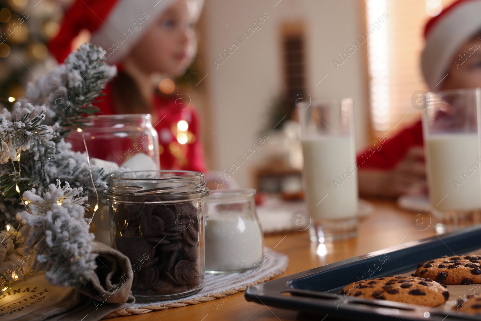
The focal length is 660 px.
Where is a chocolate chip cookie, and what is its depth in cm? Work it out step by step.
Location: (399, 291)
Opposite edges: (341, 289), (448, 292)
Apparent size = sqrt((448 - 341)^2 + (292 - 289)^2) = 107 px
Real size: about 8.1 cm
Distance from the camera = focal length * real size / apparent size = 660 * 8.1 / 107 = 50.0 cm
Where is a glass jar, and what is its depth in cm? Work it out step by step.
Location: (160, 230)
Opposite edges: (147, 171), (174, 297)
Apparent size = sqrt((174 - 147)^2 + (297 - 171)^2) = 129 px
Real size: about 10.5 cm
Distance from the camera = focal length * real size / apparent size = 660 * 10.5 / 129 = 53.7 cm
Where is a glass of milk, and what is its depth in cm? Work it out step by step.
Location: (329, 169)
Opposite edges: (325, 102), (334, 239)
Apparent size = sqrt((334 - 325)^2 + (239 - 102)^2) = 137 px
Real size: about 16.1 cm
Distance from the camera = focal length * real size / apparent size = 660 * 16.1 / 137 = 77.6 cm
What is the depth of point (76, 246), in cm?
47.5
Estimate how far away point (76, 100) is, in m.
0.604
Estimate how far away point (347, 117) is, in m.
0.775
